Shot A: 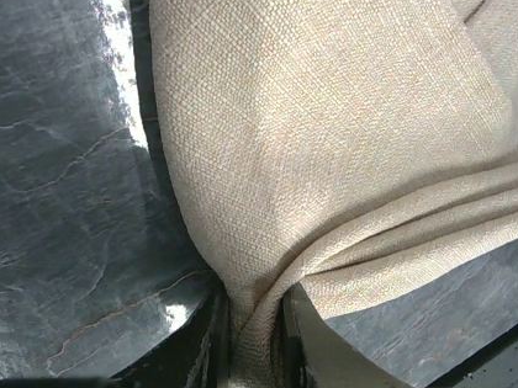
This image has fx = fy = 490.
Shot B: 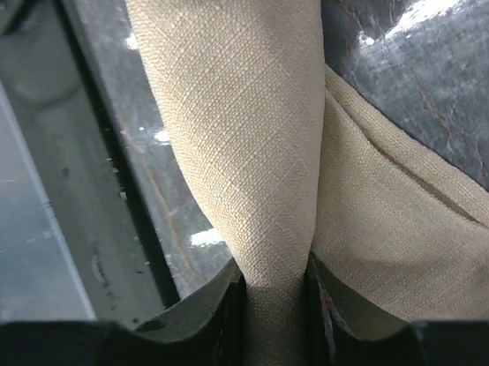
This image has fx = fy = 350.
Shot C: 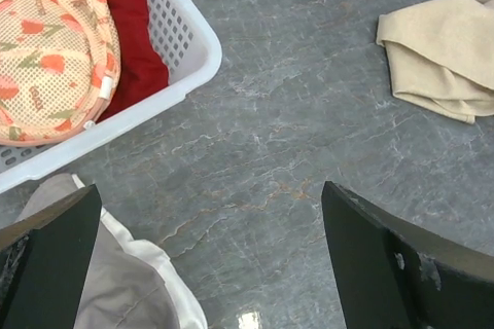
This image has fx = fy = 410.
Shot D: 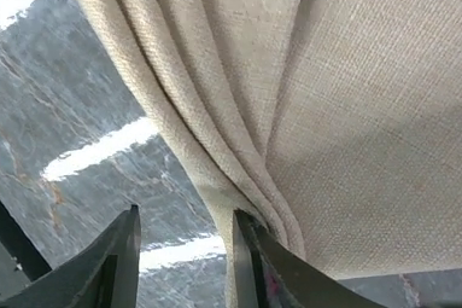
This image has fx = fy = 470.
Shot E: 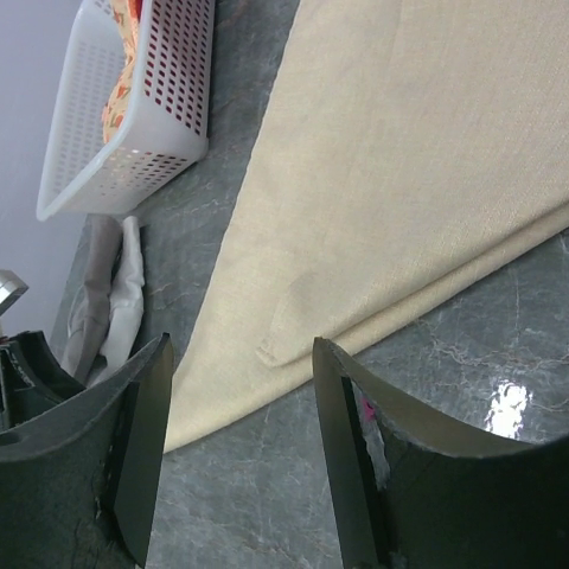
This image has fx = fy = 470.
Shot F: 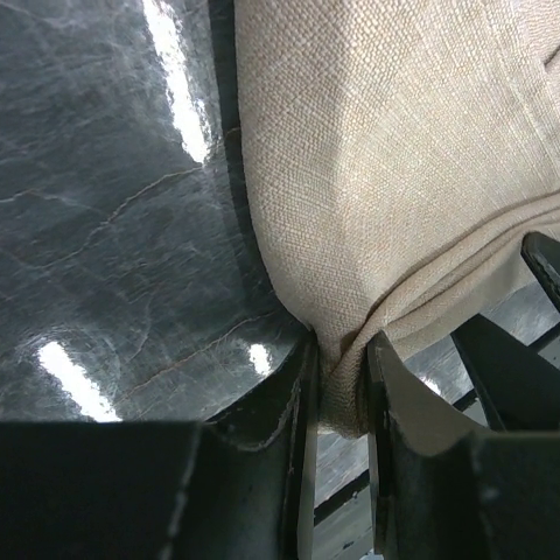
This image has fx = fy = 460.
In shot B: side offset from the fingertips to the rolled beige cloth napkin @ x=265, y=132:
Left 0.003 m.
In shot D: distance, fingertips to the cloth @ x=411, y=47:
0.081 m.
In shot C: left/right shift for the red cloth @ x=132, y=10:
Left 0.080 m.
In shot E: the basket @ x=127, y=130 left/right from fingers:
Left 0.100 m.
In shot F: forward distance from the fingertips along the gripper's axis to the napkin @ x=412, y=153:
0.033 m.
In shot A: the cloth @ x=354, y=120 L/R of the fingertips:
Right.
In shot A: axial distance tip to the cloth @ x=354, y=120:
0.043 m.
